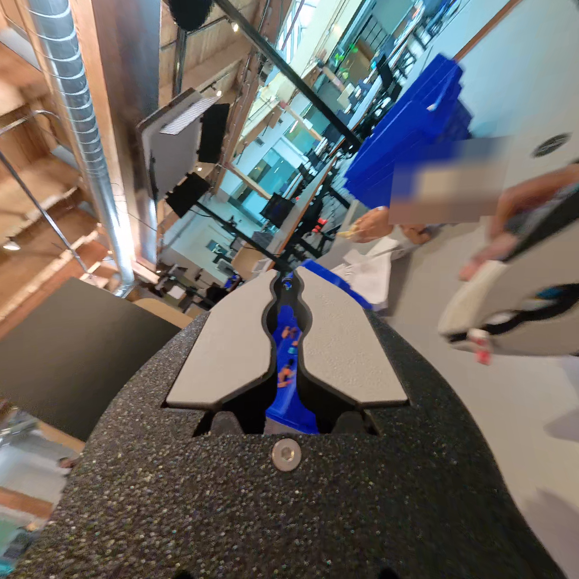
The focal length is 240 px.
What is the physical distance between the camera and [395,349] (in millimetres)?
78

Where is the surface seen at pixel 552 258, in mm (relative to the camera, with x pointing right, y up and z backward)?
(136, 16, -125)

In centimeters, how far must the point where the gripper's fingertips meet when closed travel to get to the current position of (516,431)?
21.6

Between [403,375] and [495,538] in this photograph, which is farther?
[403,375]

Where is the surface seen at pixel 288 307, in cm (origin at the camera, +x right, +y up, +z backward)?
(-0.2, -3.9, -53.3)

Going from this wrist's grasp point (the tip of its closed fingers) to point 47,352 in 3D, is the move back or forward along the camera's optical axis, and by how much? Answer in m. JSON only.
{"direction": "forward", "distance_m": 0.421}

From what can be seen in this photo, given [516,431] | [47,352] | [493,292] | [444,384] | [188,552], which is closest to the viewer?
[188,552]

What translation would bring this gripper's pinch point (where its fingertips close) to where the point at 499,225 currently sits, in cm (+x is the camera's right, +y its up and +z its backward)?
(14.3, 3.4, -2.1)

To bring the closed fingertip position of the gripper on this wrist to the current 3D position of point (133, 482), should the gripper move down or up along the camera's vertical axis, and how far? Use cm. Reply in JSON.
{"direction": "down", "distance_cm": 4.6}

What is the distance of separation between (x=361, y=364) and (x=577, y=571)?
0.20m

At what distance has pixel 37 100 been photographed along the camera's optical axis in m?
2.48

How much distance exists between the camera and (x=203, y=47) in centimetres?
421.3

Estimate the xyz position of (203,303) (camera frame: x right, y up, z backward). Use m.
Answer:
(-1.053, -0.175, -2.970)

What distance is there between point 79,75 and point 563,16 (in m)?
2.60

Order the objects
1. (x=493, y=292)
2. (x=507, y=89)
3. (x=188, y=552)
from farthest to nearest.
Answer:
(x=507, y=89), (x=493, y=292), (x=188, y=552)

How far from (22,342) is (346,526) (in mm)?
836

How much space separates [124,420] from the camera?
5.9 cm

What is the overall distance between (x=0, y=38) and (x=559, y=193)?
352.3cm

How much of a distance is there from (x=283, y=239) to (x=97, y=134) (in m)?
1.95

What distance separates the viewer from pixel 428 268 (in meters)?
0.37

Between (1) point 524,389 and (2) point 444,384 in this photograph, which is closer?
(2) point 444,384

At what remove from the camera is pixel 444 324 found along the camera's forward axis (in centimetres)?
16.2

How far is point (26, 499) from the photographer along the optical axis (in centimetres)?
426.4

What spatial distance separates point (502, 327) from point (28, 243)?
5246 millimetres

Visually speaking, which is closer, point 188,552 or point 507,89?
point 188,552

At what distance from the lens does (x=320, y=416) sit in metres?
0.07

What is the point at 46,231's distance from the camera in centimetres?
368.1
